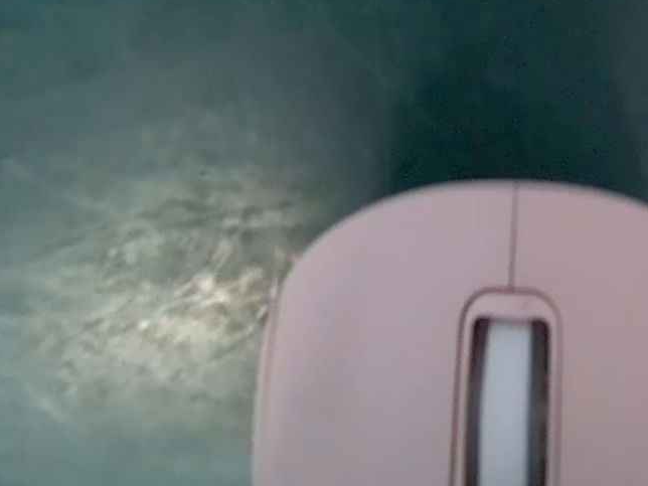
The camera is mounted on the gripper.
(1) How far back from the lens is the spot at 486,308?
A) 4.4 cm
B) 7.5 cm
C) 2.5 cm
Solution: B
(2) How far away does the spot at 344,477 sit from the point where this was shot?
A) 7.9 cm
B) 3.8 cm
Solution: A
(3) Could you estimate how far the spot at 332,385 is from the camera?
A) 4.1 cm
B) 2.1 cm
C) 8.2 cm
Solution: C
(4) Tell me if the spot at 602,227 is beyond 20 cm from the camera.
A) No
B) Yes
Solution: A
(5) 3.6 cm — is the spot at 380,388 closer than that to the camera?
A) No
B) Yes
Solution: A
